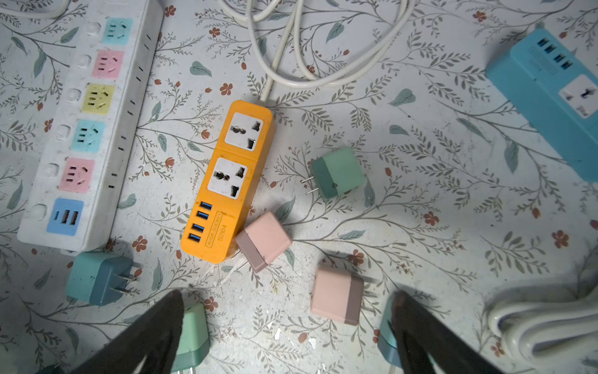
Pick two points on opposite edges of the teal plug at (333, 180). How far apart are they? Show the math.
True size ~ 4.1 cm
Opposite edges: (322, 156), (339, 194)
Size in the image = sqrt((339 - 322)**2 + (194 - 156)**2) = 42 px
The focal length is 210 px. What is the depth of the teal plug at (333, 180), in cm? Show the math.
Depth = focal length * true size / size in the image = 210 * 4.1 / 42 = 20.5 cm
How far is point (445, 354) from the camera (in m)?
0.06
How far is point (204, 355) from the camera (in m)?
0.21
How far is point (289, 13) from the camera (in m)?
0.28
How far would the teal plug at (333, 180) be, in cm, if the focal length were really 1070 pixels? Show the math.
Depth = focal length * true size / size in the image = 1070 * 4.1 / 42 = 104.5 cm
